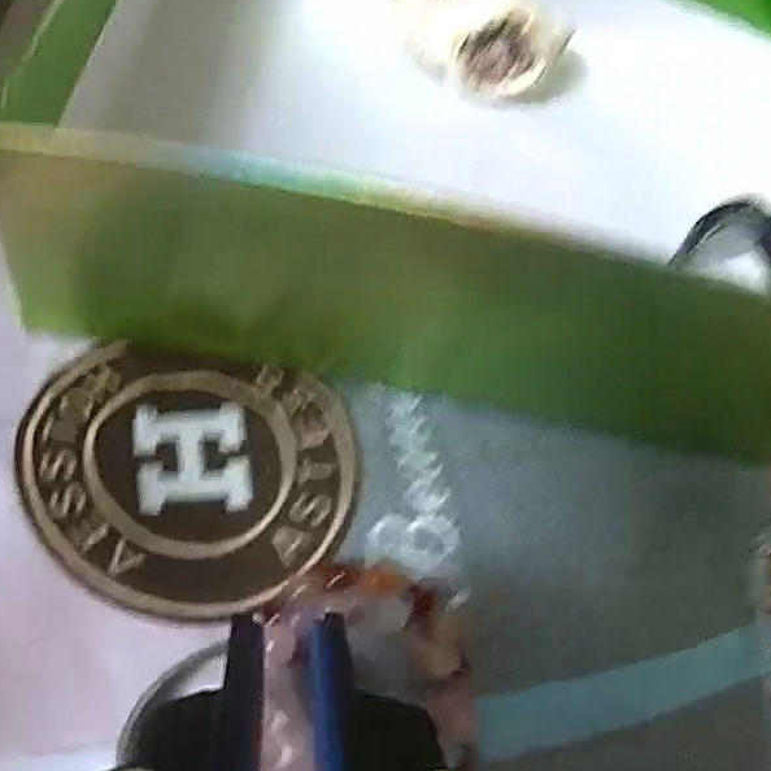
The round brown logo badge located at (184,484) is roughly 0.080 m across.
From the viewpoint of this photo, the green box located at (177,244) is 0.164 m away.
Along the camera's viewing axis, the round brown logo badge located at (184,484) is 0.185 m out.
